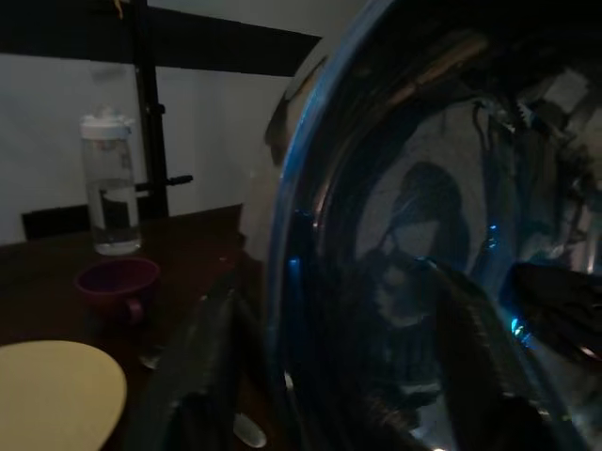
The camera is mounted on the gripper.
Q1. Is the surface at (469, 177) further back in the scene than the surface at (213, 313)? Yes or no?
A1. yes

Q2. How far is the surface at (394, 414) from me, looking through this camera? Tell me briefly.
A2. Around 12.2 cm.

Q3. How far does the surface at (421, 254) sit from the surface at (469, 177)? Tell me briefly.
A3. Looks like 3.6 cm.

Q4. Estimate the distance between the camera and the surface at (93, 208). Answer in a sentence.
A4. That's 60.3 cm.

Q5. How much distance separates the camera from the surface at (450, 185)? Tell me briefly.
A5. Close to 14.0 cm.

